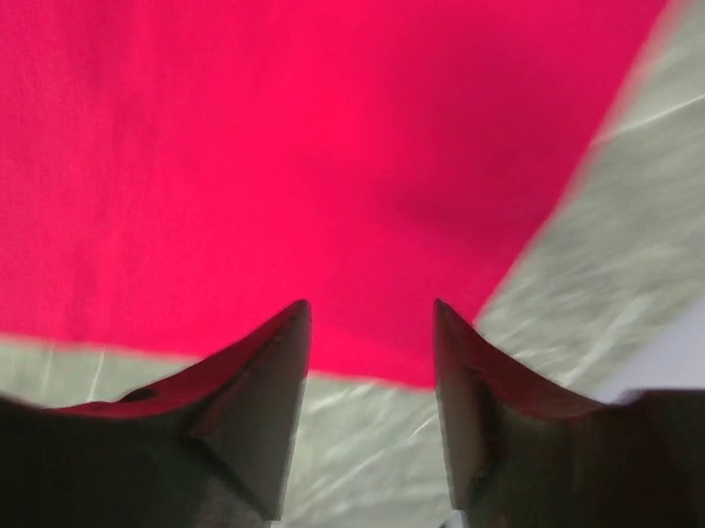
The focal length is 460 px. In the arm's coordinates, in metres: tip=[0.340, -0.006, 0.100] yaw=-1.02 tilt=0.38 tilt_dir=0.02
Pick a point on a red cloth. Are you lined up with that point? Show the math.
Red cloth: at (231, 146)
Where the gripper would land: (340, 202)
Gap right in the image ≈ -0.046 m
Gap up in the image ≈ 0.030 m
Image right, in the arm's axes = (cos(yaw), sin(yaw)) = (cos(-1.02), sin(-1.02)) = (0.523, -0.852)
Image up, in the arm's axes = (-sin(yaw), cos(yaw)) = (0.852, 0.523)
Move = gap right * image right + gap up * image up = -0.046 * (0.523, -0.852) + 0.030 * (0.852, 0.523) = (0.002, 0.055) m
Target = tip + move = (0.340, -0.006) + (0.002, 0.055) = (0.342, 0.049) m
Distance to move = sqrt(0.002^2 + 0.055^2) = 0.055 m
Lined up (within 0.02 m)? 0.055 >= 0.02, so no
